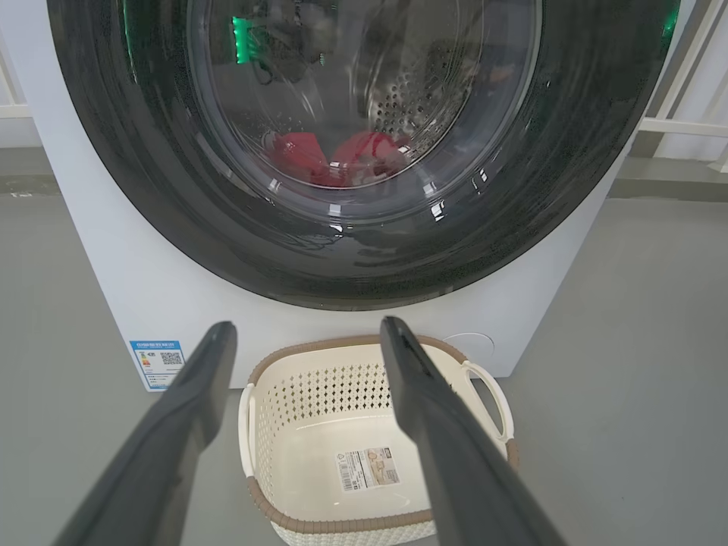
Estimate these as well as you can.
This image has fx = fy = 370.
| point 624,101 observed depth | 12.4in |
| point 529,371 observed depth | 25.2in |
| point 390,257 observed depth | 15.2in |
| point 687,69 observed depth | 44.8in |
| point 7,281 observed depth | 26.4in |
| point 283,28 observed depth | 12.9in |
